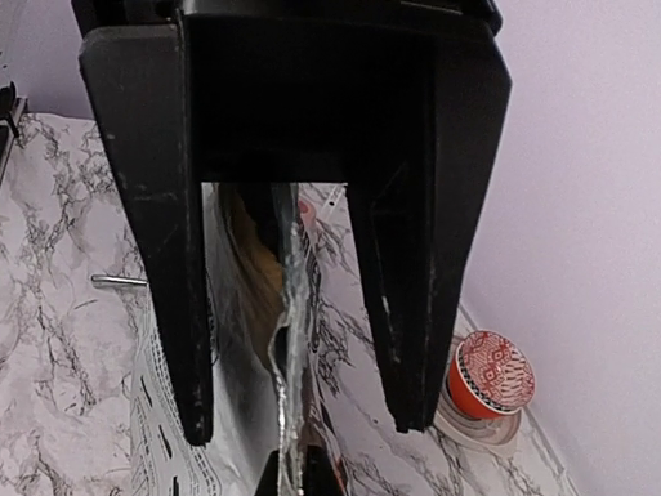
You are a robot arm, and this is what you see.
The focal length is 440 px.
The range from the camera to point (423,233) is 8.4 cm.
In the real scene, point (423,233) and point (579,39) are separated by 73.7 cm, point to point.
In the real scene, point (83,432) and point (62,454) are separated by 2.9 cm, point to point.
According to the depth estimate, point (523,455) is 54.1 cm from the camera.
